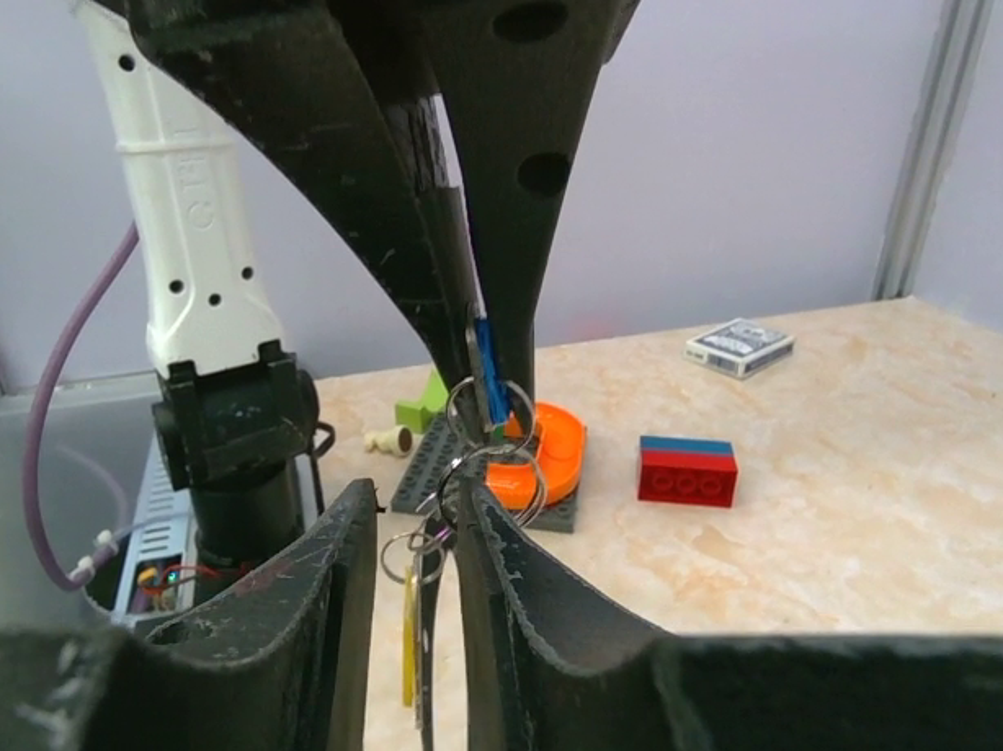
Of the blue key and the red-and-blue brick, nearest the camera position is the blue key.
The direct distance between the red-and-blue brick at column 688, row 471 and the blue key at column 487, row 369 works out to 38.7 centimeters.
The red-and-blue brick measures 4.6 centimeters across.
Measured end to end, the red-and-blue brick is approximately 6.5 centimeters.
